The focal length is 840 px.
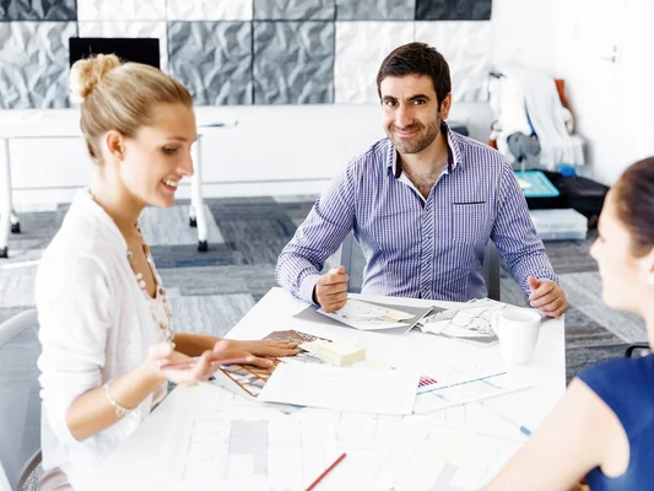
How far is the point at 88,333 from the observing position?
4.58 feet

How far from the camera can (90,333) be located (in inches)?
54.9

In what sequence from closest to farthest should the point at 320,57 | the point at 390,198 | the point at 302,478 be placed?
the point at 302,478 < the point at 390,198 < the point at 320,57

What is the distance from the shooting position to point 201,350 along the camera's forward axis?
1.76 m

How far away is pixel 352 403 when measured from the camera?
1.47m

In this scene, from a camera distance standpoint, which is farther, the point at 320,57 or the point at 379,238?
the point at 320,57

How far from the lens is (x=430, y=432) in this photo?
1.39 meters

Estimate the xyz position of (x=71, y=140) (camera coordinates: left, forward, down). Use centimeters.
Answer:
(178, 581, -73)

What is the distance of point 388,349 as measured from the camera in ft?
5.70

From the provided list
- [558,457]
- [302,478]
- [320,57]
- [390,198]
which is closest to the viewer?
[558,457]

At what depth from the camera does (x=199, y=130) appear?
4.88 metres

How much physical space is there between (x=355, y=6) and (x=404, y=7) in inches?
14.6

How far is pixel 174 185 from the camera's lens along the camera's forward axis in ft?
5.05

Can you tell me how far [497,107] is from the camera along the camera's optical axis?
19.7ft

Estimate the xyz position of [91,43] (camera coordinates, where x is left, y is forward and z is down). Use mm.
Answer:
(1379, 4882, -1181)

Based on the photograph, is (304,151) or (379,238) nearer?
(379,238)

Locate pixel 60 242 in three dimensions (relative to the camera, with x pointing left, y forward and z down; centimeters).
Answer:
(46, 143, -1)

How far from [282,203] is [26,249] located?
1899 millimetres

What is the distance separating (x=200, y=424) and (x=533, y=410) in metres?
0.59

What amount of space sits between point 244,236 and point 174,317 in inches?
55.4

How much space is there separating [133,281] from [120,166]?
21 cm

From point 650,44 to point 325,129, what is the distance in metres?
2.33

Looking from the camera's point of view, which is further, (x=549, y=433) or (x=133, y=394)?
(x=133, y=394)
